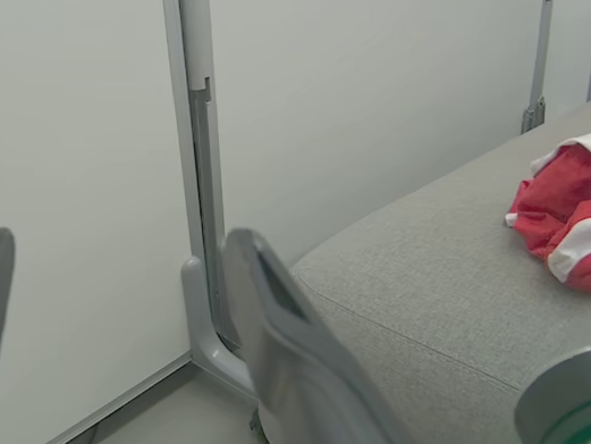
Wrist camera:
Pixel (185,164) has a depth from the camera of 78.5 centimetres.
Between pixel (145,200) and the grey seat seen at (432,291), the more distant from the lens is pixel (145,200).
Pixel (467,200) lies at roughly 72.3 centimetres from the camera.
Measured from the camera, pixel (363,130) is 109.0 centimetres away.
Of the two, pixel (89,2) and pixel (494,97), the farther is pixel (494,97).
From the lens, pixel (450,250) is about 61.3 centimetres away.
